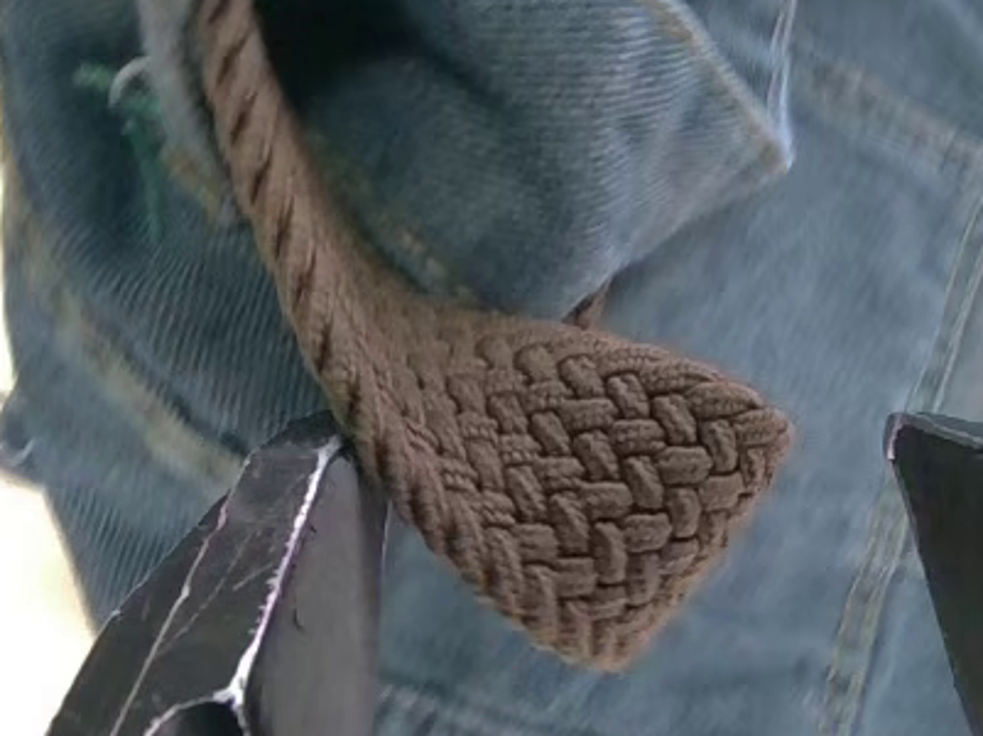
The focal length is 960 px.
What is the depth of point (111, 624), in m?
0.06
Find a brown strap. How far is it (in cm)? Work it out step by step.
Pixel: (572, 464)
Edges: (229, 173), (707, 568)
Size in pixels = √((707 − 229)² + (568 − 173)²) = 620 px
Physical size ≈ 5.8 cm
Depth = focal length × physical size ÷ size in pixels = 960 × 5.8 ÷ 620 = 9.0 cm
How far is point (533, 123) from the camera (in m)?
0.12
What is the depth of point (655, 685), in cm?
17.0
